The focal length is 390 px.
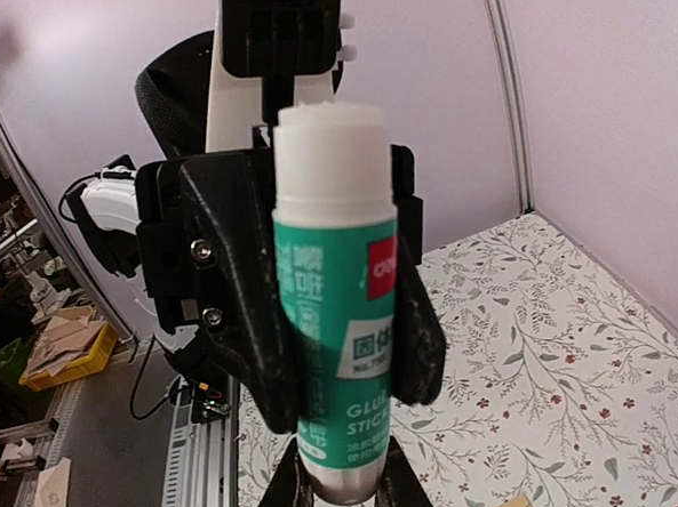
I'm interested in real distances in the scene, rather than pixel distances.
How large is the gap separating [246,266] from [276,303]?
1.1 centimetres

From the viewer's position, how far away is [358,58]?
0.661 m

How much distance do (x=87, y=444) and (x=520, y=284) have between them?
3.045 feet

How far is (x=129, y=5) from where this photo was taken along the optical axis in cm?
52.8

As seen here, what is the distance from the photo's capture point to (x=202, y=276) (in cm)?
10.8

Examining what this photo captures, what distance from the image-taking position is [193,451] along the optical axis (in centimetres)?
57.1

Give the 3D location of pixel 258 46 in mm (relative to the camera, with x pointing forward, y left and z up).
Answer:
(100, 23, 60)

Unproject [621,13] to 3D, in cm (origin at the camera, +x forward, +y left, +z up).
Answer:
(36.4, -38.6, 32.8)

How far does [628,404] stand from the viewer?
15.70 inches

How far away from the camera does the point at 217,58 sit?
0.115m

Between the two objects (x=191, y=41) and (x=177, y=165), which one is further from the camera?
(x=191, y=41)

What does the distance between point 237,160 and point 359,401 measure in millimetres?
71

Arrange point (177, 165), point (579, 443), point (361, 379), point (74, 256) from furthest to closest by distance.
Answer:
point (74, 256)
point (579, 443)
point (177, 165)
point (361, 379)

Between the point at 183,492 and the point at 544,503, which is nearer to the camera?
the point at 544,503

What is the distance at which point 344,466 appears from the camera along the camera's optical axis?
66 mm

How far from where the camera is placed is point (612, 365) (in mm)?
456

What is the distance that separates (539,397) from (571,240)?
0.385 metres

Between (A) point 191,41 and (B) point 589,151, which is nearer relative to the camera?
(A) point 191,41

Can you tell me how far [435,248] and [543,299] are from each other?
330 millimetres

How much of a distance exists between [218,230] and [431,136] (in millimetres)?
753

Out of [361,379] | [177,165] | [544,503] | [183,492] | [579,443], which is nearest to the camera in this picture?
[361,379]

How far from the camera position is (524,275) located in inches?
26.49

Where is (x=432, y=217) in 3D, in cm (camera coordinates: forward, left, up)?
(85.8, -21.1, 8.1)
